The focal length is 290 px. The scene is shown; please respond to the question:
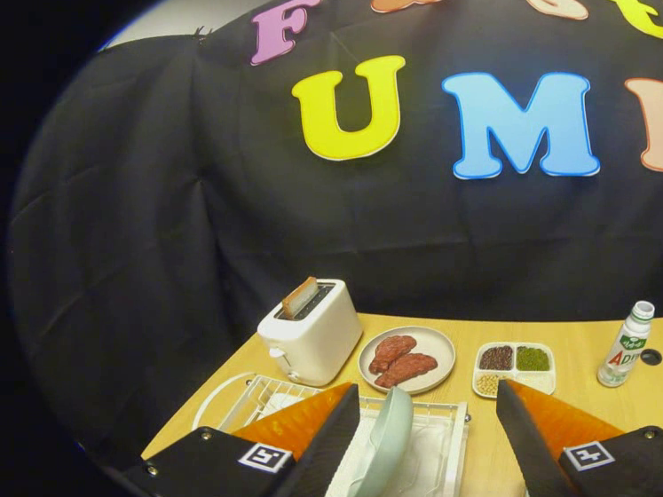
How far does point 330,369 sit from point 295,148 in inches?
25.51

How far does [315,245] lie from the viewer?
0.873 m

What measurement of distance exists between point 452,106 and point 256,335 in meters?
0.846

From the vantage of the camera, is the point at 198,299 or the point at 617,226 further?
the point at 198,299

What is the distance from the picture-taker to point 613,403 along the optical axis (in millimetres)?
237

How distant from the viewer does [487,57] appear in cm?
46.1

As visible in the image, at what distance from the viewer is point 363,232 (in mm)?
782

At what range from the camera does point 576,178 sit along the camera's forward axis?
18.26 inches

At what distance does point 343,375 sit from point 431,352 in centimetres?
19.7

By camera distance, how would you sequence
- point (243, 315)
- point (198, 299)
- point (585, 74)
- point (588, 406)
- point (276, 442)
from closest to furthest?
1. point (276, 442)
2. point (588, 406)
3. point (585, 74)
4. point (198, 299)
5. point (243, 315)

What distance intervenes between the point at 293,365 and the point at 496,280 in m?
0.544

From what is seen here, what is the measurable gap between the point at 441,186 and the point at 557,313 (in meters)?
0.511

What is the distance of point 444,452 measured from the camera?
302 millimetres

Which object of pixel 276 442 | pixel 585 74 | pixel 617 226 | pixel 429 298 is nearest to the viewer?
pixel 276 442

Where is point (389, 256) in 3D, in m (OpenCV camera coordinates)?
(0.154, 0.023, 0.772)

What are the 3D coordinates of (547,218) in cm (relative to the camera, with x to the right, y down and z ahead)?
(48.5, -9.2, 53.3)

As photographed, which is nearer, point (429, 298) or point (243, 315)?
point (429, 298)

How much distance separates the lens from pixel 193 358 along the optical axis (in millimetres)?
930

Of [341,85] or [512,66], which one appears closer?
[512,66]

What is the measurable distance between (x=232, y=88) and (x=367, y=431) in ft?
3.697

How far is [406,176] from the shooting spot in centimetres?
66.7

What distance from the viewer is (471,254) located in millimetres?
659

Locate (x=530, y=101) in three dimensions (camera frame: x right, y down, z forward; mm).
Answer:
(393, -396, 456)
